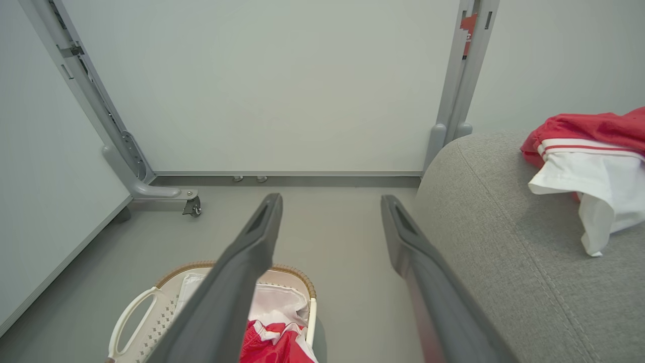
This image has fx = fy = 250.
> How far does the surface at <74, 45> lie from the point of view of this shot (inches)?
23.9 inches
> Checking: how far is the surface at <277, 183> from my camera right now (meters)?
0.898 meters
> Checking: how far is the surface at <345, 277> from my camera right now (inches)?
22.9 inches
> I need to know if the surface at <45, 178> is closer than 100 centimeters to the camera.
Yes
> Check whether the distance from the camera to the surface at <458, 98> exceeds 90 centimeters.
No
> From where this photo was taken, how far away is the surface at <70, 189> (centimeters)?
58.3 centimeters
